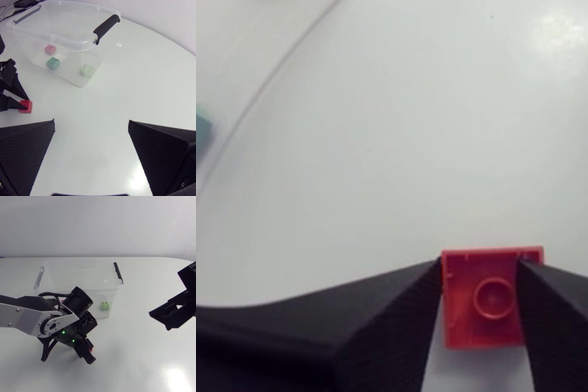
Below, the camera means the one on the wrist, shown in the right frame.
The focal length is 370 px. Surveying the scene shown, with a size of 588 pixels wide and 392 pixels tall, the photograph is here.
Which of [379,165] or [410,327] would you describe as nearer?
[410,327]

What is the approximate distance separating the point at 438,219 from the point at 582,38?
0.10 m

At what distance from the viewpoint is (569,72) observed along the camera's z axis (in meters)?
0.13

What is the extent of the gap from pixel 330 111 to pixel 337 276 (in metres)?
0.07

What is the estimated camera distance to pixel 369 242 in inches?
5.65

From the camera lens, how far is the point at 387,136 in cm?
14.9

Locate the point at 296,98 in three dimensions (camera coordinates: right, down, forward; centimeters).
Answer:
(-4.5, -4.3, 16.4)

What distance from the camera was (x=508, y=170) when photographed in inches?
5.29

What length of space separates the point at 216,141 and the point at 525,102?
14.7 cm

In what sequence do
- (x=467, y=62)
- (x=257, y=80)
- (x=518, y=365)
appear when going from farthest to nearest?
1. (x=257, y=80)
2. (x=467, y=62)
3. (x=518, y=365)

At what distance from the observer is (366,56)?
158mm

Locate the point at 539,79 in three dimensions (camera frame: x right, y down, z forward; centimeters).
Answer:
(5.9, -4.8, 13.7)

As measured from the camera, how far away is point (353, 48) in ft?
0.53

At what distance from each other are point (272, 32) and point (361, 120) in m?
0.08

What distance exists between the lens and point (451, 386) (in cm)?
12.7

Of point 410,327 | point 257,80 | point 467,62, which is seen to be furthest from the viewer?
point 257,80

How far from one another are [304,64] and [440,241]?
0.339 ft

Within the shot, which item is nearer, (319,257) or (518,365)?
(518,365)

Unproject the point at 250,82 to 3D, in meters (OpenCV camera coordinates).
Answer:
(-0.074, -0.055, 0.173)

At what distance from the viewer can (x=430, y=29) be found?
0.15 m

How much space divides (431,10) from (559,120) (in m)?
0.08

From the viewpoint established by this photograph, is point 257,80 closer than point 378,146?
No

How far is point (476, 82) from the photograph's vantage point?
0.14 meters
